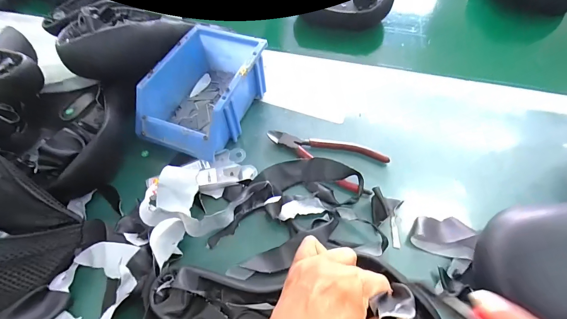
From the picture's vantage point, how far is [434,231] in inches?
12.37

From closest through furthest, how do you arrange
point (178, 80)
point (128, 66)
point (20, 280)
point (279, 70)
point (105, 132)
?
point (20, 280) < point (105, 132) < point (128, 66) < point (178, 80) < point (279, 70)

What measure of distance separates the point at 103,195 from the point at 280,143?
235mm

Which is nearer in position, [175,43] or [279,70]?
[175,43]

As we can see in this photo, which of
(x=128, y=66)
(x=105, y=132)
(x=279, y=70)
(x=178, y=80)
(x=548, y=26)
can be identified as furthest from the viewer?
(x=548, y=26)

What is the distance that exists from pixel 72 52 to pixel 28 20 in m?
0.390

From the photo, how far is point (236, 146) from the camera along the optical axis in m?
0.403

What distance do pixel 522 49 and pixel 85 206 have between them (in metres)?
0.903

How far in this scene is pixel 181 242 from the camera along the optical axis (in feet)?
1.053

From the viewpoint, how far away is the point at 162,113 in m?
0.414

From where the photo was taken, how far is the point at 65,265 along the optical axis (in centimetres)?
30.7

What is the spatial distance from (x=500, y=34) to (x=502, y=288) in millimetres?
668

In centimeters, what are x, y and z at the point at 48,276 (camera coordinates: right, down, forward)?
(-23.4, 11.7, 29.3)

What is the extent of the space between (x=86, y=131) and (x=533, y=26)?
847 millimetres

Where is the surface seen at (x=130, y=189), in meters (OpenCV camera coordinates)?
(-0.195, 0.038, 0.375)

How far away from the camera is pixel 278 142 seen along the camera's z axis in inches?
15.53

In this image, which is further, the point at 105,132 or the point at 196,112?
the point at 196,112

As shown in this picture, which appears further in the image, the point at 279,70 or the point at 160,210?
the point at 279,70

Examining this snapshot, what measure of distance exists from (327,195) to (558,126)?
0.324m

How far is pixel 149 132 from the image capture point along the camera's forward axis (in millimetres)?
383

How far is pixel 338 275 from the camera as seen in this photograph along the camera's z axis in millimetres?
189

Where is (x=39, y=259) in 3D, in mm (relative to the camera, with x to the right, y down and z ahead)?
(-241, 99, 291)

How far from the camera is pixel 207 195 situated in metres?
0.356
